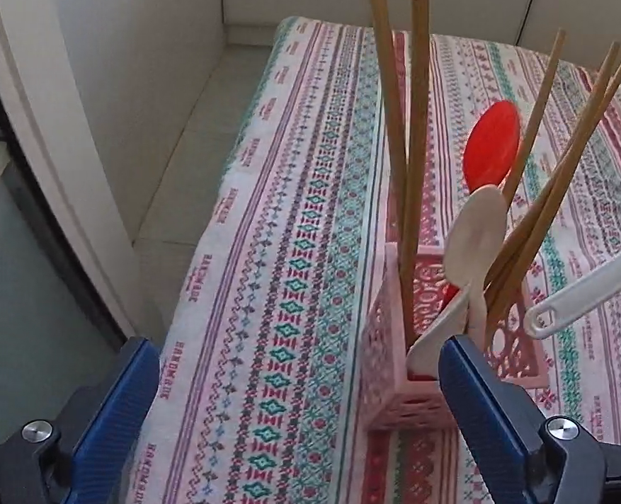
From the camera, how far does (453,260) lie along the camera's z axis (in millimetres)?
185

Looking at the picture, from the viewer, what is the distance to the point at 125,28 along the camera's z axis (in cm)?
54.4

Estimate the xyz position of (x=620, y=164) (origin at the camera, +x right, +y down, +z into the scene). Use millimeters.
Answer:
(401, -106, 452)

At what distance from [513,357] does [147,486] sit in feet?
0.727

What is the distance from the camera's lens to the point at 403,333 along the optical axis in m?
0.192

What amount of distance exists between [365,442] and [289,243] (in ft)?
0.524

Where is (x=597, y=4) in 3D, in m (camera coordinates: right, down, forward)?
(0.787, -0.651, 0.849)

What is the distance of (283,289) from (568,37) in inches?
45.48

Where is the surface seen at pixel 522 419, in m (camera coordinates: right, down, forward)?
(0.044, 0.035, 0.078)

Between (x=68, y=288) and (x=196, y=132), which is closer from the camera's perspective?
(x=68, y=288)

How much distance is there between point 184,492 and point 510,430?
0.217 metres

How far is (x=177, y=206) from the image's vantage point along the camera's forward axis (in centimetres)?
78.6

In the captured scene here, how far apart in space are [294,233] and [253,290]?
0.061 meters

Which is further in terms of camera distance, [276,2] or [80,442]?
[276,2]

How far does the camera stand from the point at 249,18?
1.046m

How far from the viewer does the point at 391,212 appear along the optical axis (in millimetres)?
374

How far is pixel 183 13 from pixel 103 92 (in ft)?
1.134

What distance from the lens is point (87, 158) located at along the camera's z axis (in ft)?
0.992

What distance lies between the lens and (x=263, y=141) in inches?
16.16

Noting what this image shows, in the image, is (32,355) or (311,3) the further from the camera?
(311,3)

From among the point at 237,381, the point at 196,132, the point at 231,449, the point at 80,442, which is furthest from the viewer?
the point at 196,132

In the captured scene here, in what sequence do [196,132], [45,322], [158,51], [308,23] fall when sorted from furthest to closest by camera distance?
[196,132]
[158,51]
[308,23]
[45,322]

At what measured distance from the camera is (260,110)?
441 millimetres
